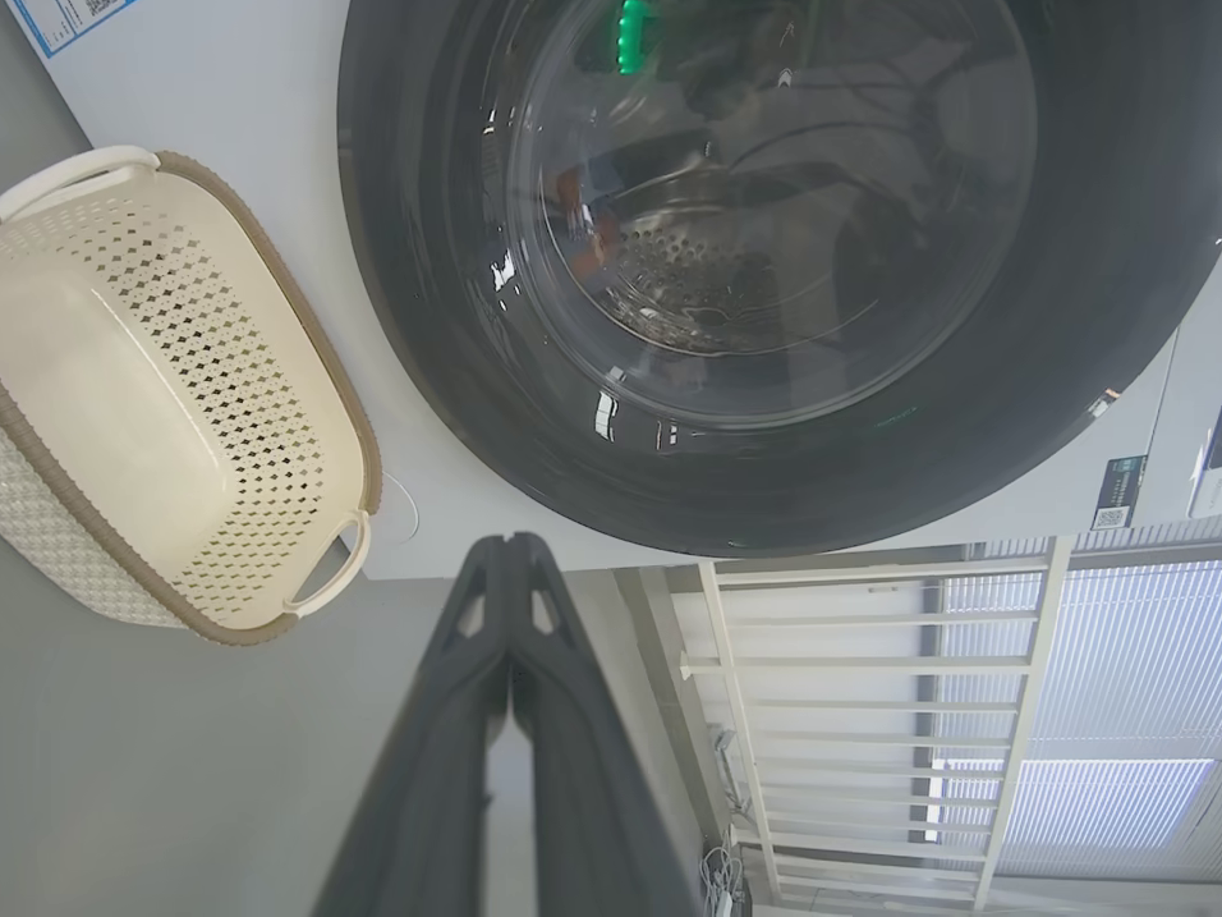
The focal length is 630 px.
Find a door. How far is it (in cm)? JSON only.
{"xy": [422, 315], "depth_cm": 39.5}
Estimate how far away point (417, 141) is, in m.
0.350
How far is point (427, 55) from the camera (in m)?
0.321
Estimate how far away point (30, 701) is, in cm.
36.6
